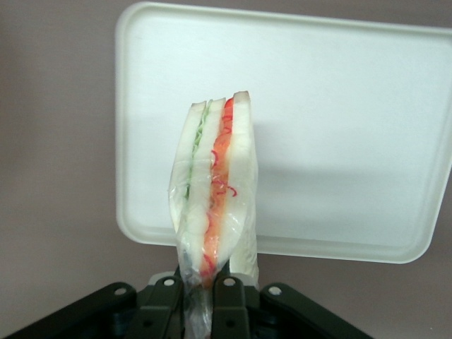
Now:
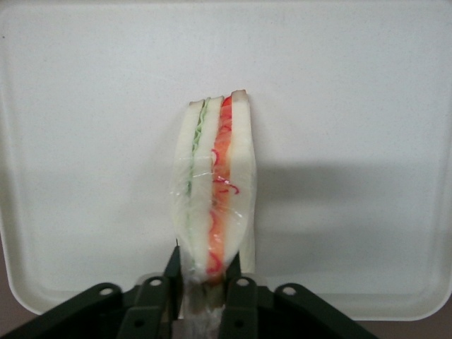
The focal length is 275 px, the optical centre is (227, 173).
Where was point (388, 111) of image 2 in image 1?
[401, 116]
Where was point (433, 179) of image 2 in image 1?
[426, 166]
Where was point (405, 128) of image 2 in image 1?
[412, 128]
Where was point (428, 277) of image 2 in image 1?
[414, 235]
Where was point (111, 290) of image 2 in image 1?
on the gripper
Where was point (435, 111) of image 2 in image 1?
[433, 119]
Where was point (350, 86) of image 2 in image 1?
[378, 96]
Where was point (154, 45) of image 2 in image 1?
[247, 54]
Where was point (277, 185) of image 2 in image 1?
[320, 161]
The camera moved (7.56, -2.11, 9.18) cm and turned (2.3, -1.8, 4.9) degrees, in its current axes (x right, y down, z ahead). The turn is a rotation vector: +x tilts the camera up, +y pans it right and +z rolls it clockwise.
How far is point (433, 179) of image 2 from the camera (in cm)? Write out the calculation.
Same point in image 1: (426, 166)
Lens distortion: small
Corrected for the turn = (426, 166) rotated by (-2.3, 1.8, -4.9) degrees = (438, 159)
Parallax in y = 159 - 179 = -20 px
Pixels from centre = 159 - 173 = -14 px
Depth = (focal length * move down - pixels from centre * move ahead) / parallax = (275 * (-2.11) - (-14) * 9.18) / (-20) = (-580.25 - (-128.52)) / (-20) = -451.73 / (-20) = 22.6 cm
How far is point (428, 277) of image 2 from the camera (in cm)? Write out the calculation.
Same point in image 1: (414, 235)
Lens distortion: small
Corrected for the turn = (414, 235) rotated by (-2.3, 1.8, -4.9) degrees = (434, 231)
Parallax in y = 231 - 277 = -46 px
Pixels from centre = 231 - 173 = 58 px
Depth = (focal length * move down - pixels from centre * move ahead) / parallax = (275 * (-2.11) - 58 * 9.18) / (-46) = (-580.25 - 532.44) / (-46) = -1112.69 / (-46) = 24.2 cm
